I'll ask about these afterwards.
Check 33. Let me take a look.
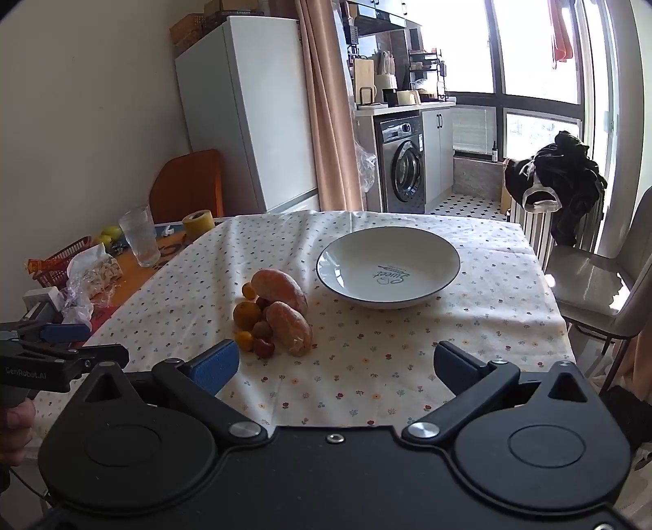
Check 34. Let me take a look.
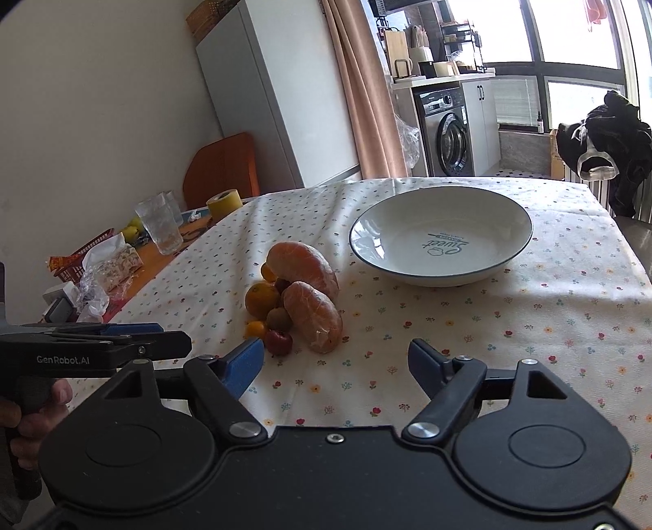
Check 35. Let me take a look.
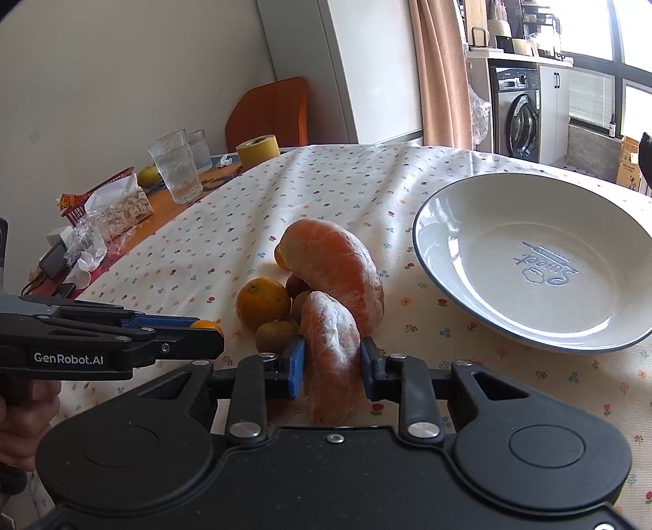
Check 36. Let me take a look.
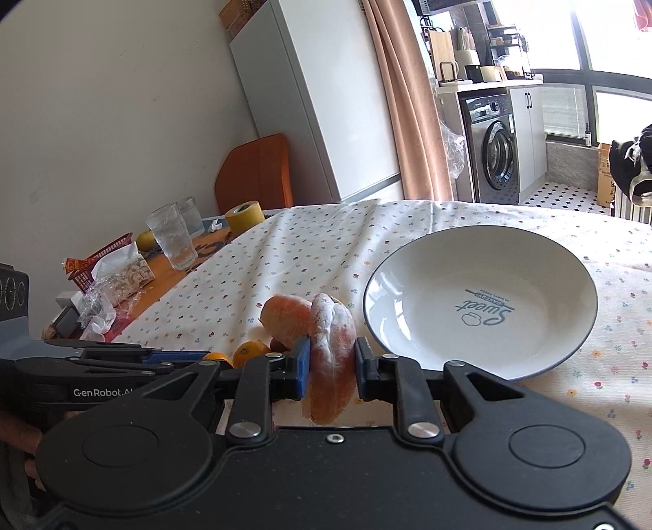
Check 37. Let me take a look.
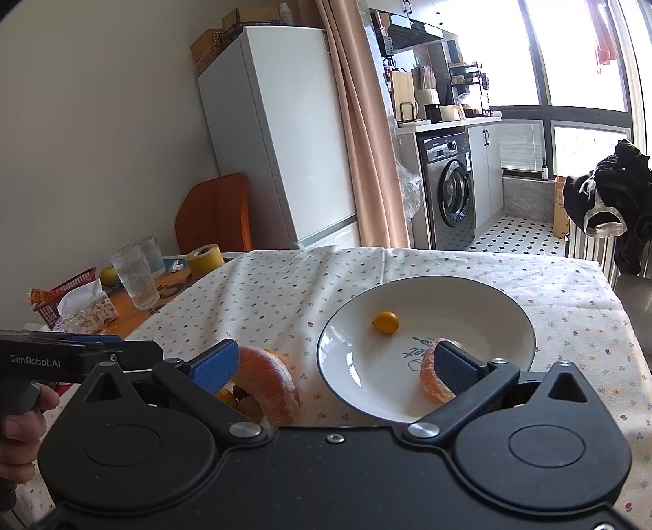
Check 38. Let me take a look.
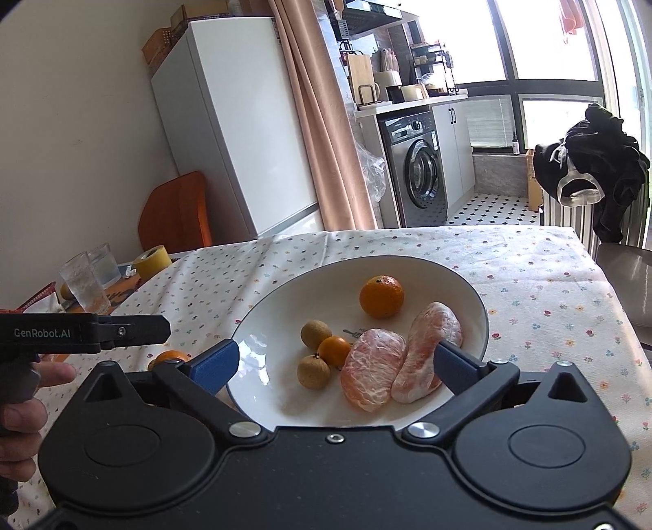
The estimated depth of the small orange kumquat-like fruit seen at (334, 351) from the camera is 0.23 m.
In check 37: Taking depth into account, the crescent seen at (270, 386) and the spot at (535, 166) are 2.78 m apart.
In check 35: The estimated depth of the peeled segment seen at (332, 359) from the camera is 0.12 m.
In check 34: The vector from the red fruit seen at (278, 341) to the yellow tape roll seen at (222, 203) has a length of 0.48 m.
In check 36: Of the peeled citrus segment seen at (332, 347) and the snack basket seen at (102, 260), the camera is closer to the peeled citrus segment.
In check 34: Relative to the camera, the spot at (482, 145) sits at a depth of 2.05 m.
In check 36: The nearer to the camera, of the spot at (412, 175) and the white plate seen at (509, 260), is the white plate seen at (509, 260).
